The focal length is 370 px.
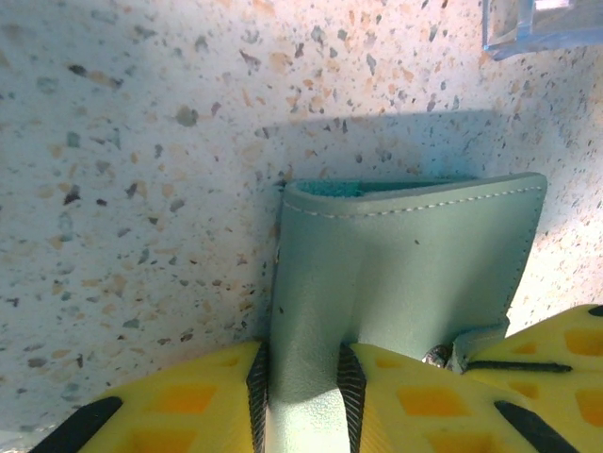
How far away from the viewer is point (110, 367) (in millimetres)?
74

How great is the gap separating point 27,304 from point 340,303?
0.191 ft

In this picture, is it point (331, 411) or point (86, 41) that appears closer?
point (86, 41)

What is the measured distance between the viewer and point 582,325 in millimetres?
93

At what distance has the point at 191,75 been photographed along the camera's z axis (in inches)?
2.45

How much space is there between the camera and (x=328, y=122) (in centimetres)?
8.0

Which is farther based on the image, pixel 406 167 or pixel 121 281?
pixel 406 167

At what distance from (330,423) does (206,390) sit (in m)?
0.045

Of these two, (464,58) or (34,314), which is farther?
(464,58)

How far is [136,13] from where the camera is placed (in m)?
0.055

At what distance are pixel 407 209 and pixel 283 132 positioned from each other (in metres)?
0.030

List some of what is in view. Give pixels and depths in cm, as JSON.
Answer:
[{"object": "card holder", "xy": [405, 274], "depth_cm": 8.5}]

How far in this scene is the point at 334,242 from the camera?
2.87 inches

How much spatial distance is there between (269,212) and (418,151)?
4.6cm

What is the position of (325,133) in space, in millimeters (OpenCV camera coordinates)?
(5, -20, 81)

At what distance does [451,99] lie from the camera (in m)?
0.098

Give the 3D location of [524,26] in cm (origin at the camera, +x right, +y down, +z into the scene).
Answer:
(5.7, -5.1, 9.3)

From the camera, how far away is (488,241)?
93 mm
